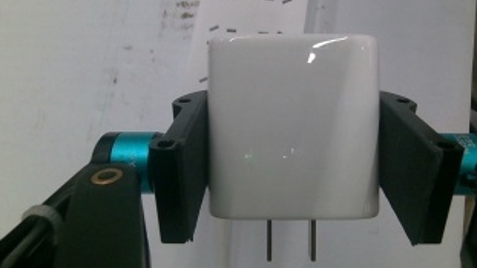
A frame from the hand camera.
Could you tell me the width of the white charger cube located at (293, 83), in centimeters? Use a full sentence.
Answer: Side to side, the width of the white charger cube located at (293, 83) is about 4.8 centimeters.
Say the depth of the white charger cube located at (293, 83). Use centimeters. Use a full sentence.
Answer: The z-distance from the camera to the white charger cube located at (293, 83) is 9.2 centimeters.
